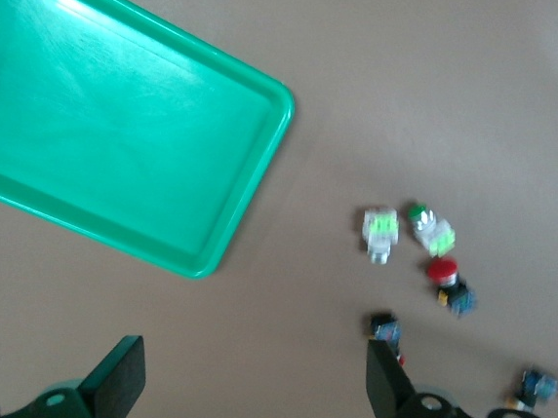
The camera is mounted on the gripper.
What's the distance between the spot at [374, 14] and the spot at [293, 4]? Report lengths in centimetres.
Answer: 8.7
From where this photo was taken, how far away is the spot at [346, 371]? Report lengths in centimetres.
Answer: 55.7
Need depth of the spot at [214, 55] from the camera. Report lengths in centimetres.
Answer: 38.7
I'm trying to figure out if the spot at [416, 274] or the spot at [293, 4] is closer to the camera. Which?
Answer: spot at [293, 4]
